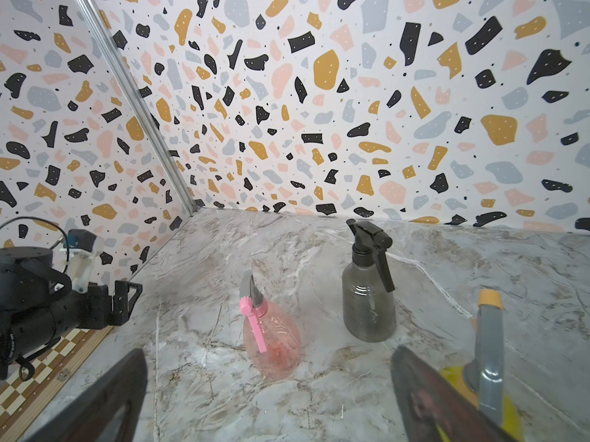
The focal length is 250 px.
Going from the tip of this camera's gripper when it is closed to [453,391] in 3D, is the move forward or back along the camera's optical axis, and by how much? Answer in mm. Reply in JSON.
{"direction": "back", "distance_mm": 19}

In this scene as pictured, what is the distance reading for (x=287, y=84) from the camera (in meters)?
0.546

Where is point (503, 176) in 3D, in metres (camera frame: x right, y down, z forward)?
(0.379, -0.078, 0.500)

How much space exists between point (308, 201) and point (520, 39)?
1.555ft

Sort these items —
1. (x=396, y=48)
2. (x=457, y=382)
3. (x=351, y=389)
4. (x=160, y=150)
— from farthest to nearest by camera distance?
1. (x=160, y=150)
2. (x=396, y=48)
3. (x=351, y=389)
4. (x=457, y=382)

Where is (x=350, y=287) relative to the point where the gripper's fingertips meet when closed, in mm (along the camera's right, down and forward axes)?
(88, 40, 279)

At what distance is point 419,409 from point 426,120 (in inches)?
20.10

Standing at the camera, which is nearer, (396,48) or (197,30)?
(396,48)

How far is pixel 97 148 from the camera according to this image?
63.6cm

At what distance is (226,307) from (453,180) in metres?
0.527

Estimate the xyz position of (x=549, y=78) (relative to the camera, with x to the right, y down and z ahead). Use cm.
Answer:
(36.8, -19.5, 40.3)

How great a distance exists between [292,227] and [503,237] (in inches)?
17.10

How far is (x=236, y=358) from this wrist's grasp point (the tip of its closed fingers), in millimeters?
393

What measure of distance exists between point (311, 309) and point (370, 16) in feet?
1.609

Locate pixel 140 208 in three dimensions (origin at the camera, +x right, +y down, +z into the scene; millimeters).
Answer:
(-506, -39, 757)

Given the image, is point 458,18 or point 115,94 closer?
point 458,18

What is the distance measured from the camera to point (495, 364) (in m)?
0.206

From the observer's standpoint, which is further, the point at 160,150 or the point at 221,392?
the point at 160,150

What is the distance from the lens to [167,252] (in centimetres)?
71.6

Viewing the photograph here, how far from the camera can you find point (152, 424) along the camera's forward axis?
37.4cm

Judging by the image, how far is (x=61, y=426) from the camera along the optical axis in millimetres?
55

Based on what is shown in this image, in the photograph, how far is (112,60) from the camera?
633 millimetres

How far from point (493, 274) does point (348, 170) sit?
32.7 centimetres

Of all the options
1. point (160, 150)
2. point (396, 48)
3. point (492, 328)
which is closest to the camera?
point (492, 328)

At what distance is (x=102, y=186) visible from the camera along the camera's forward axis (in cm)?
65.5

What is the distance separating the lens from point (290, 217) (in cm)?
71.5

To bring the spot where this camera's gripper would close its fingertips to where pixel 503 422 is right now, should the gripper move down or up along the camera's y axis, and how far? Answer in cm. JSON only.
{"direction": "down", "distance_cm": 9.4}
